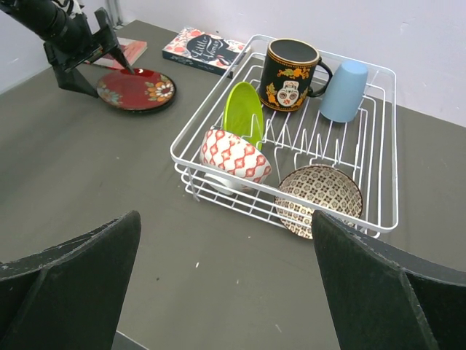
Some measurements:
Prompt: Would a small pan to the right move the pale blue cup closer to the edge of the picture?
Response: No.

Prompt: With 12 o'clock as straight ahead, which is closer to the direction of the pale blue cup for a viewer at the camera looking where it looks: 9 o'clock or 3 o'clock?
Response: 3 o'clock.

